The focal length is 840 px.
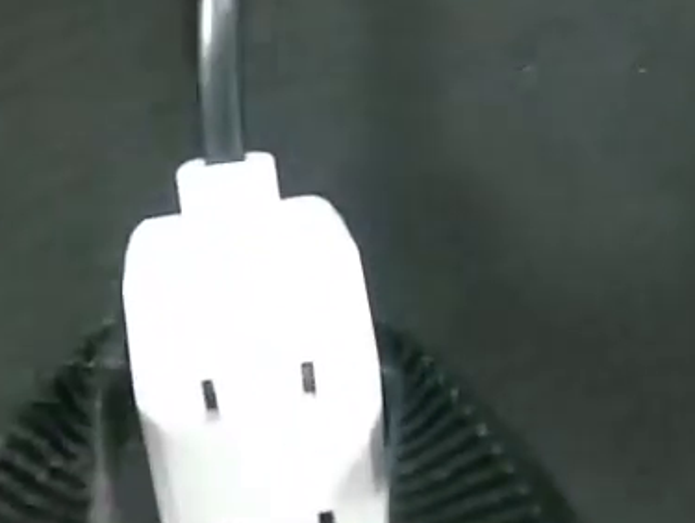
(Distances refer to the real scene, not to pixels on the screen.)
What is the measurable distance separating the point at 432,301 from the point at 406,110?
1.63 inches

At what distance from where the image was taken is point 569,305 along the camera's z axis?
17.8 cm

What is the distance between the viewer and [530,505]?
0.308 ft

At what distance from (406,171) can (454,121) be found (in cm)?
1.3

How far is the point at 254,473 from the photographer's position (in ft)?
0.382

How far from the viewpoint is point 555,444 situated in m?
0.195

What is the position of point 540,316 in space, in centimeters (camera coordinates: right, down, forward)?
(4.0, 1.1, 17.9)

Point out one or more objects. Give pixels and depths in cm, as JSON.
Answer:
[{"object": "white outlet socket", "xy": [249, 399], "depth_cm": 11.4}]

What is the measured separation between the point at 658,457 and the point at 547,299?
2.04 inches

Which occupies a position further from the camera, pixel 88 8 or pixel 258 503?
pixel 88 8

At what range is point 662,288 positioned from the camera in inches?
7.00

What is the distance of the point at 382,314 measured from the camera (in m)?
0.175

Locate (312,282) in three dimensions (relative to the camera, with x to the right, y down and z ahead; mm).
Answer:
(-5, 3, 115)

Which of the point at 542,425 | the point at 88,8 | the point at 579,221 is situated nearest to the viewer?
the point at 88,8

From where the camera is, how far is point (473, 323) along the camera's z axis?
0.584 feet

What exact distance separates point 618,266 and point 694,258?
15 millimetres

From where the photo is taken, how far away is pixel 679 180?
16.7 cm

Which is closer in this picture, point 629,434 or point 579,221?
point 579,221
